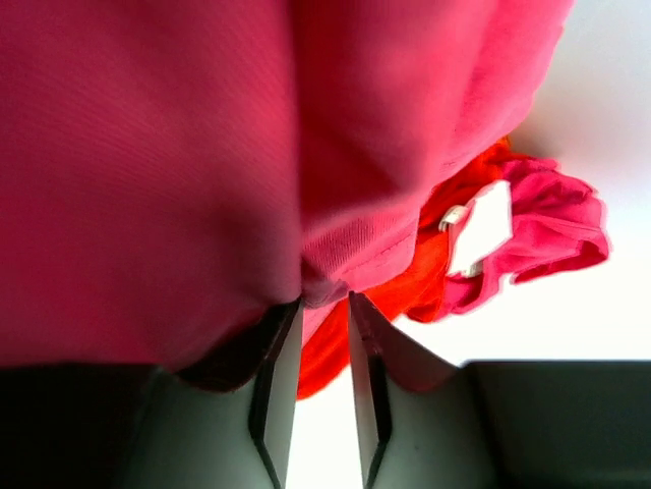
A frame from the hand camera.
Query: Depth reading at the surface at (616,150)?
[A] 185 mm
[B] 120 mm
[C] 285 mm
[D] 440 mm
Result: D
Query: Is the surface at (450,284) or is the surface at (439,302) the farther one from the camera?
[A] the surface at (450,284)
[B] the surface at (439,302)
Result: A
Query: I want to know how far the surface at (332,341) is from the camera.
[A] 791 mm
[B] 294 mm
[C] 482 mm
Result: B
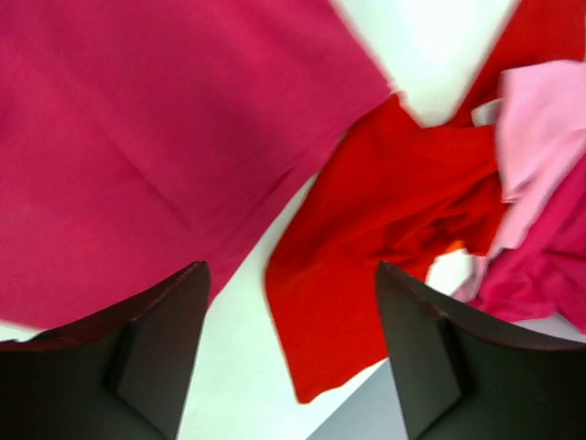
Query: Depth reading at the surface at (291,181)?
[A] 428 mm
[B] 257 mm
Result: B
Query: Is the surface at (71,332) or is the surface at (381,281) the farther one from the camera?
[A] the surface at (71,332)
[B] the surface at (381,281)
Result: B
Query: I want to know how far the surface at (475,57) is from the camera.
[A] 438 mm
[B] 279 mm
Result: B
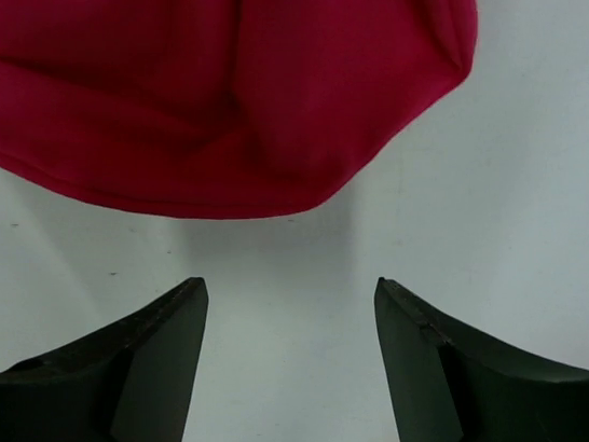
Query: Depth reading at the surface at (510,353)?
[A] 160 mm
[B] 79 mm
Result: B
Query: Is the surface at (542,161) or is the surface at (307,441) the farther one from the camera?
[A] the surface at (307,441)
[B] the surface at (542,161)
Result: A
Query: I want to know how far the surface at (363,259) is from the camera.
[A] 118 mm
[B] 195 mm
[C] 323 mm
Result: B
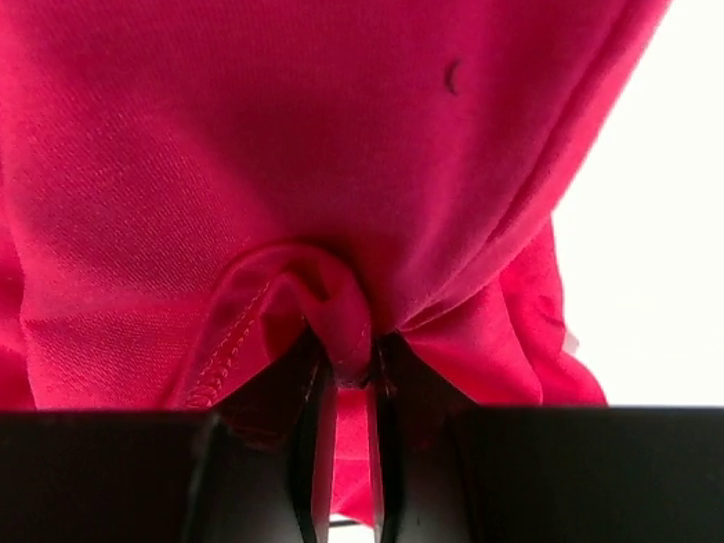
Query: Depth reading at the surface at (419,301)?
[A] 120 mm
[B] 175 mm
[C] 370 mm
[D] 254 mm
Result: A
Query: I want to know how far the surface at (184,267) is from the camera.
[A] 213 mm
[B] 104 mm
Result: B
